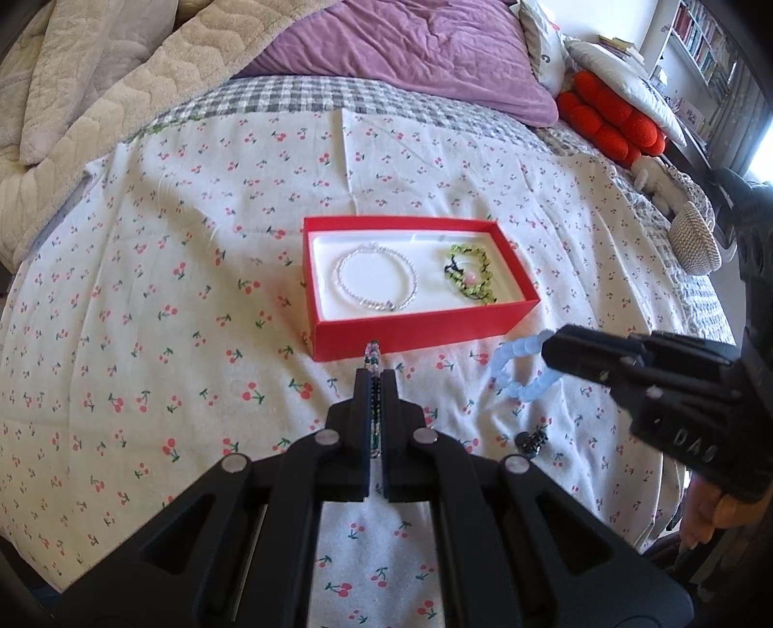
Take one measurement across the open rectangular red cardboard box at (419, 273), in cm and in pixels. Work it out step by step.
Actual size: about 10.8 cm
Endpoints: (413, 216), (428, 347)
Size in the image = sqrt((428 - 413)^2 + (347 - 216)^2) = 132 px
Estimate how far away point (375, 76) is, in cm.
45.7
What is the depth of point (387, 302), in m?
0.207
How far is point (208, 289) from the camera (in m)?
0.216
